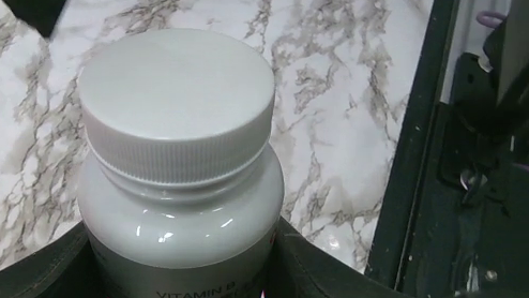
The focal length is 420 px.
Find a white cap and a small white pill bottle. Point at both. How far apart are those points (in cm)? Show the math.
White cap: at (178, 102), depth ≈ 7.7 cm
Small white pill bottle: at (180, 194), depth ≈ 8.1 cm
Gap across the image ≈ 1.7 cm
Depth gap = 8.1 - 7.7 = 0.4 cm
Distance = √(gap across the image² + depth gap²) = √(1.7² + 0.4²) = 1.7 cm
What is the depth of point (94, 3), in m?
0.524
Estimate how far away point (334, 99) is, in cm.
48.2
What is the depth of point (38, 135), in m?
0.429
